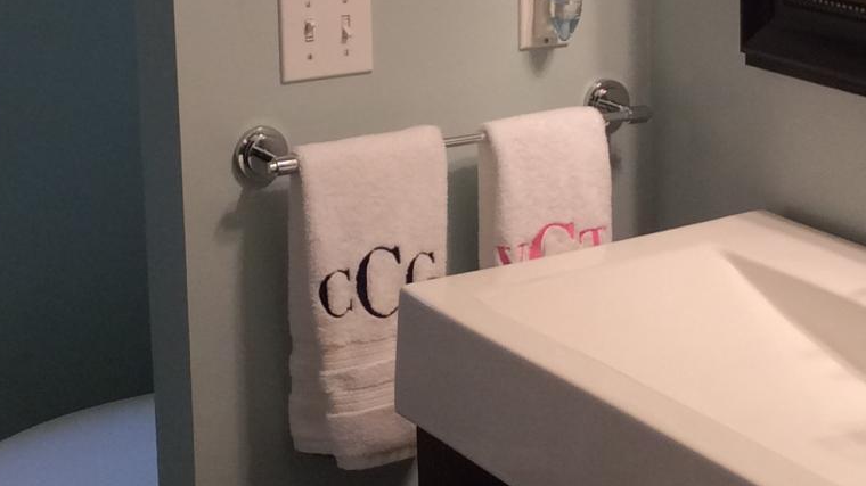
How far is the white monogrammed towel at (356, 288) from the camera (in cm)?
238.8
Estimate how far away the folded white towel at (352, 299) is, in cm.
238.8
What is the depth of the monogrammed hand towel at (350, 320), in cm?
238.8
